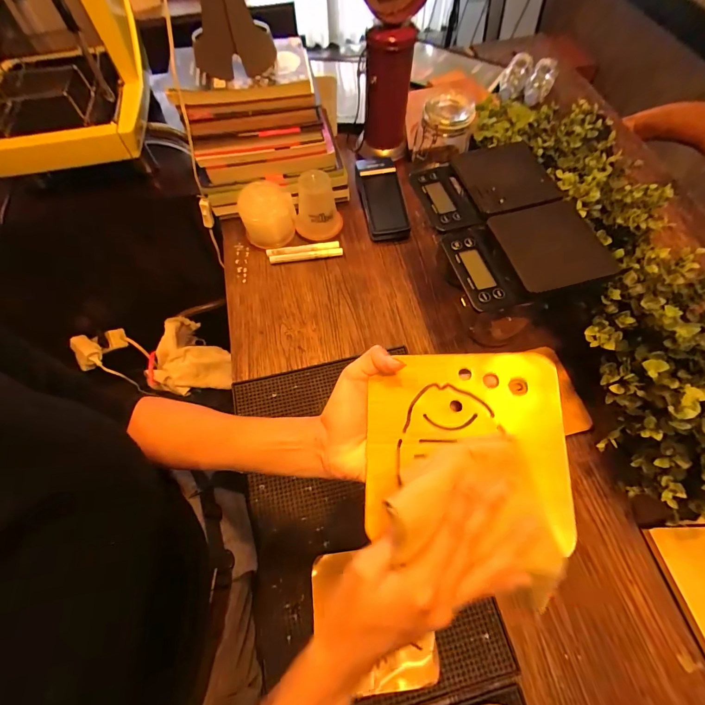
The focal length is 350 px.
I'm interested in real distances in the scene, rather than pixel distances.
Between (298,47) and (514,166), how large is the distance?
43.8 centimetres

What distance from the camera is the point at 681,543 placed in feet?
1.478

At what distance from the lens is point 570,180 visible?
1.738ft

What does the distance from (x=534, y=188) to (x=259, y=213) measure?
1.522ft

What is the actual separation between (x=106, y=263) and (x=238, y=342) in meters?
0.535

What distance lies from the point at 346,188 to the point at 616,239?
48.7cm

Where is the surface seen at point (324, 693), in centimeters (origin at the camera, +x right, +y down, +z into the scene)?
(-1.8, 21.4, 22.1)

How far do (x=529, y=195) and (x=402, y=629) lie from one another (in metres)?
0.530

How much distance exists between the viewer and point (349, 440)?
271 millimetres

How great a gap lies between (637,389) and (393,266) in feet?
1.401

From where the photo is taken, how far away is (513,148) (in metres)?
0.539

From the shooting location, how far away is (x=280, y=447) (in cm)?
29.1

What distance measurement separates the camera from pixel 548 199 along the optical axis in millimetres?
496

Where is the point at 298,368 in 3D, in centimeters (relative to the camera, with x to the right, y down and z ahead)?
(-9.1, 2.7, 59.4)

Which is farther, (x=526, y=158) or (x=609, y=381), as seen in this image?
(x=526, y=158)

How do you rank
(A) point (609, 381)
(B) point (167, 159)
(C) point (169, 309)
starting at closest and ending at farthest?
(A) point (609, 381)
(B) point (167, 159)
(C) point (169, 309)

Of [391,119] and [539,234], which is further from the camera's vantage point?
[391,119]

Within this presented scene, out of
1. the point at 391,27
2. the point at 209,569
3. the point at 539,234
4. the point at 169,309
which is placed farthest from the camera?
the point at 169,309

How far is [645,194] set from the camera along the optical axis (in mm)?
470

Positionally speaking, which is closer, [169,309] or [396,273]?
[396,273]

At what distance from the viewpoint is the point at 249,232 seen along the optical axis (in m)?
0.686

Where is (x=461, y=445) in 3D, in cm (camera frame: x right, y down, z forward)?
(8.0, 6.8, 26.0)

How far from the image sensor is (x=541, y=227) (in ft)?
1.690
